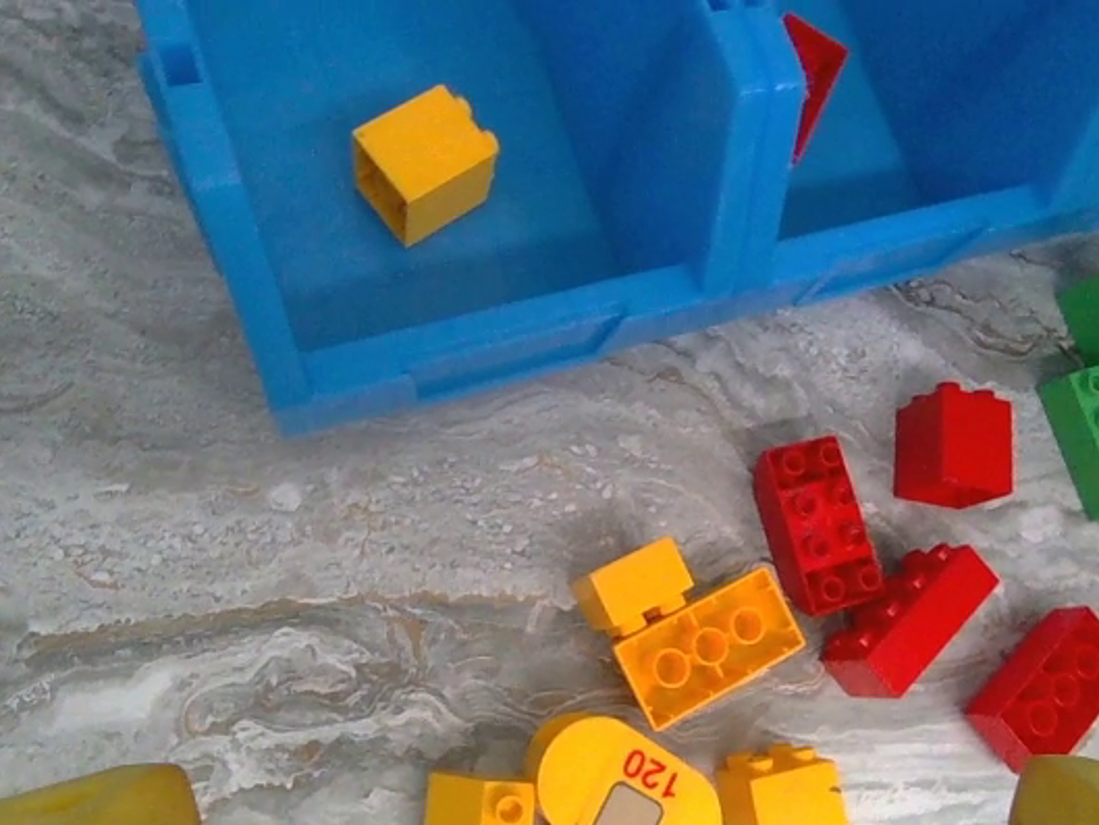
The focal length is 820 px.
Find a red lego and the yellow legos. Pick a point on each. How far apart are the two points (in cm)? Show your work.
Red lego: at (817, 522), depth ≈ 30.4 cm
Yellow legos: at (692, 647), depth ≈ 27.9 cm
Difference across the image ≈ 6.5 cm
Depth difference = 30.4 − 27.9 = 2.5 cm
Total distance = √(difference across the image² + depth difference²) = √(6.5² + 2.5²) = 7.0 cm
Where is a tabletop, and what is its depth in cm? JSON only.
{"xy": [165, 541], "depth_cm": 26.7}
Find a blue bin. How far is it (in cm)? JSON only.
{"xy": [476, 354], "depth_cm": 25.4}
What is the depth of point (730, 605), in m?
0.290
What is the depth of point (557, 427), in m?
0.307
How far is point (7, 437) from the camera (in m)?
0.262
